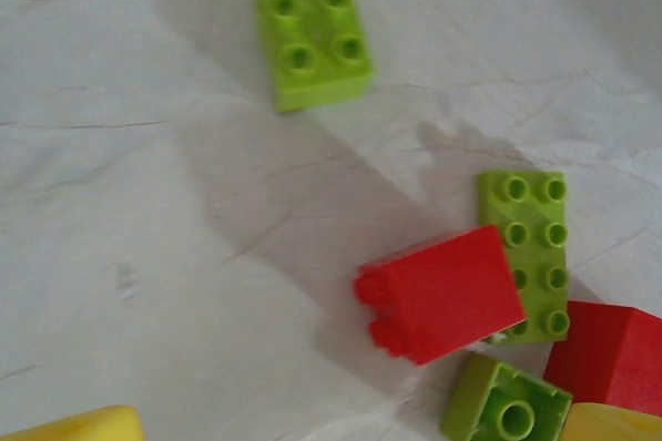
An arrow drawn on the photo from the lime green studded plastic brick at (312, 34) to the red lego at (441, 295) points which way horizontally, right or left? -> right
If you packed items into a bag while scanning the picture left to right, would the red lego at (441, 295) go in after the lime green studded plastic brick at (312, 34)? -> yes
